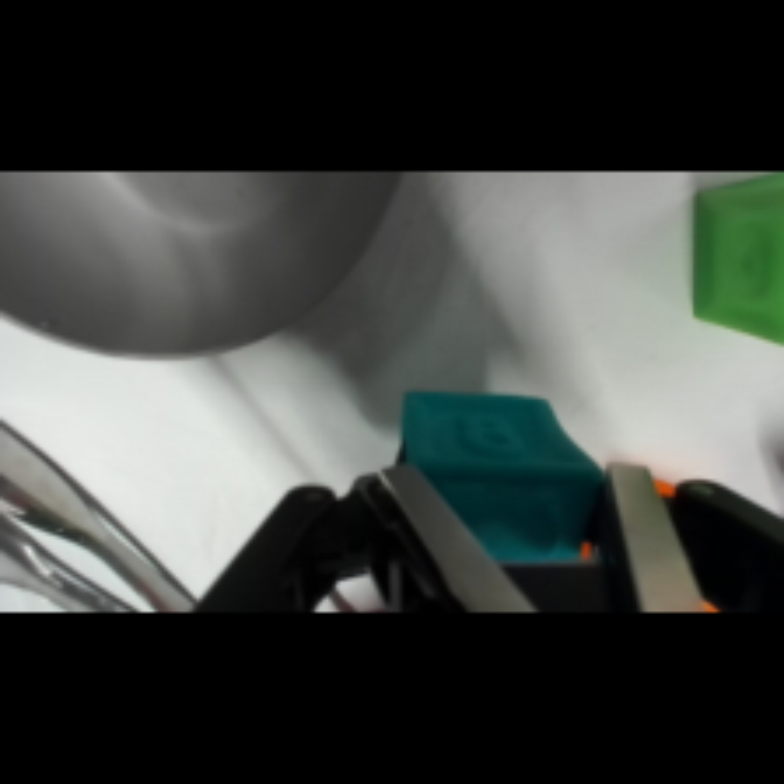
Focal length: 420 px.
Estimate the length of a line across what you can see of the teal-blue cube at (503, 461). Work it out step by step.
True size ≈ 6.4 cm
Edges: (443, 393), (580, 548)
Apparent size = √((580 - 443)² + (548 - 393)²) = 207 px
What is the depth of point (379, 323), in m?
0.202
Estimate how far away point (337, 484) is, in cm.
23.5
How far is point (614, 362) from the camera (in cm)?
21.0
